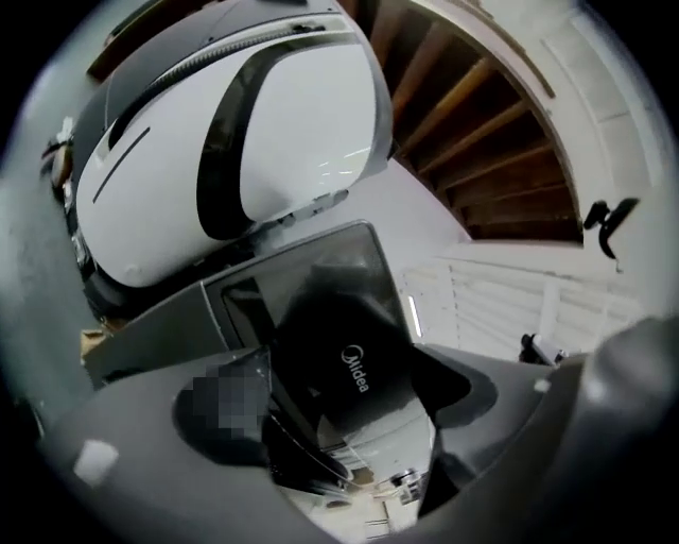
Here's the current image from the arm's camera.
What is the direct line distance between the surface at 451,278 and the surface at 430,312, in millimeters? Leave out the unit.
1295

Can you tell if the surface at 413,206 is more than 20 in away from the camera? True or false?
True

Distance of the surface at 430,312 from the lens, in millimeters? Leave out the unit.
3331

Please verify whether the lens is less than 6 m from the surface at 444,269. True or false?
True

